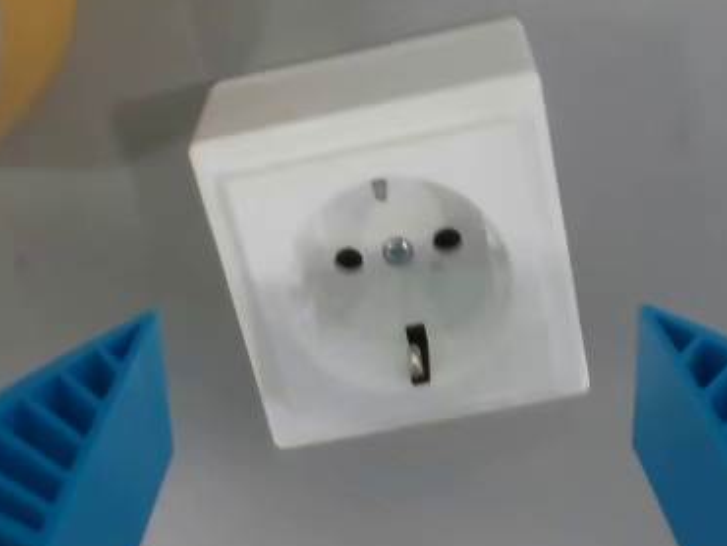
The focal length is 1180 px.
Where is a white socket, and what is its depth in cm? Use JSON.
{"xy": [380, 185], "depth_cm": 20.5}
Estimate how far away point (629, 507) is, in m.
0.28
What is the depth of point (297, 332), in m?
0.21
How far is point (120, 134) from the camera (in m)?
0.25
